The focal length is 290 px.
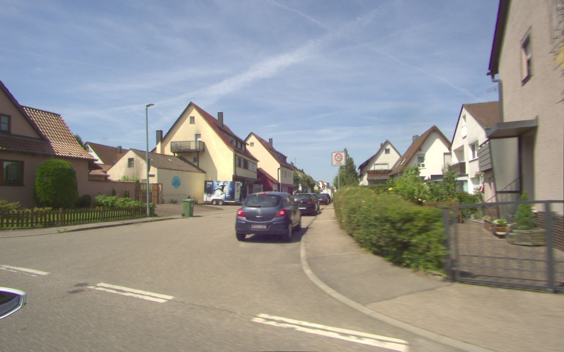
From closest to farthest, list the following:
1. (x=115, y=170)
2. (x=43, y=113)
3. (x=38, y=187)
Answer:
(x=38, y=187), (x=43, y=113), (x=115, y=170)

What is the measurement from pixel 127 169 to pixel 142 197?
598 cm

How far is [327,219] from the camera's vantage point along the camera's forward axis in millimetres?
14438

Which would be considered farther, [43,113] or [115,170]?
[115,170]

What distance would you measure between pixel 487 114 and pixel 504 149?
15720mm

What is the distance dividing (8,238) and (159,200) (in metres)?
17.1

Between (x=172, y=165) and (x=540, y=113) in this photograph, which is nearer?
(x=540, y=113)

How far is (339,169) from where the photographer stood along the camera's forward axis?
147ft

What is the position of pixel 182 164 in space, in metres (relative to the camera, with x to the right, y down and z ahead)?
(-11.49, -1.89, 33.29)

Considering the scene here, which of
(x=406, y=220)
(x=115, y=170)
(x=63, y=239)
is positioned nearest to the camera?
(x=406, y=220)

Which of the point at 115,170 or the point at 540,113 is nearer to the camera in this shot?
the point at 540,113

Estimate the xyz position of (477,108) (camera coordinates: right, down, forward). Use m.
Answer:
(15.58, -5.58, 23.06)

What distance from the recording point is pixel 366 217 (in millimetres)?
6129

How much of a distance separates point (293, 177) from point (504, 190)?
204 feet

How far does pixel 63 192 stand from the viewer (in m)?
16.1

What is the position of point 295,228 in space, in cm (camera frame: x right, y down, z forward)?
(52, 174, 1100)

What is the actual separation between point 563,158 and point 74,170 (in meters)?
21.3

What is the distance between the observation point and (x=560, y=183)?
646 cm

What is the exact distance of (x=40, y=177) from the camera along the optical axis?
15793mm

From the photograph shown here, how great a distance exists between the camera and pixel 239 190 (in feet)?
110

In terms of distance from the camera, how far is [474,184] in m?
22.9

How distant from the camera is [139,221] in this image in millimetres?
14423

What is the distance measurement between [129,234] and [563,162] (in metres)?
12.6
